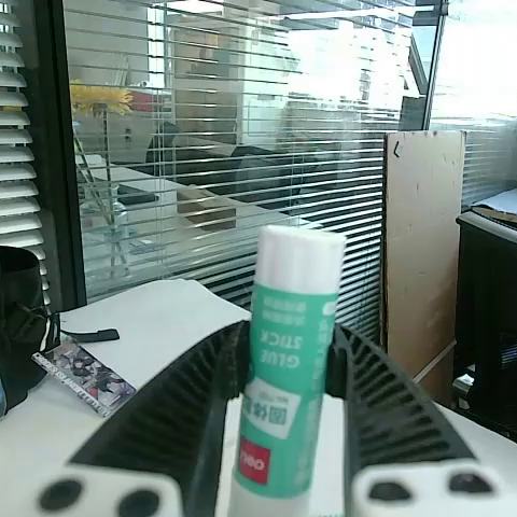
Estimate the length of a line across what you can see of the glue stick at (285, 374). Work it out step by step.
Physical size ~ 2.0 cm
Edges: (250, 370), (324, 379)
Apparent size = sqrt((324 - 250)**2 + (379 - 370)**2) = 75 px
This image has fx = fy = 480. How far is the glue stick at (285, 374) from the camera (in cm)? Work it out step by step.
Distance = focal length * physical size / apparent size = 480 * 2.0 / 75 = 12.8 cm
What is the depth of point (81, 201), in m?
0.69
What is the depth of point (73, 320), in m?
0.62
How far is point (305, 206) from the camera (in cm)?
104.7
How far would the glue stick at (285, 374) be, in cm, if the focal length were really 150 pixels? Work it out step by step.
Distance = focal length * physical size / apparent size = 150 * 2.0 / 75 = 4.0 cm
